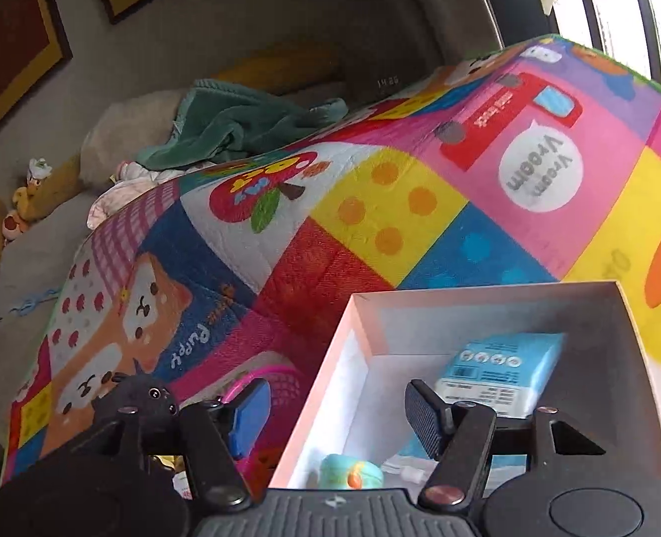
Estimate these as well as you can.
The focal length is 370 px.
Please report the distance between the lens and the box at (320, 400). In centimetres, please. 20.9 centimetres
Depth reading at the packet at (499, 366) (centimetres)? 20.9 centimetres
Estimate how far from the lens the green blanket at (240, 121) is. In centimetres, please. 78.9 centimetres
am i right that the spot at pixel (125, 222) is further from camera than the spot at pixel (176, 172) no
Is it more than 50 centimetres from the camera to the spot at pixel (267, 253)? no
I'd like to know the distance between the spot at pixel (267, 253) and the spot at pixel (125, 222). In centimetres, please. 31.2 centimetres
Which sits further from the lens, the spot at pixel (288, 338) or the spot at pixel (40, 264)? the spot at pixel (40, 264)
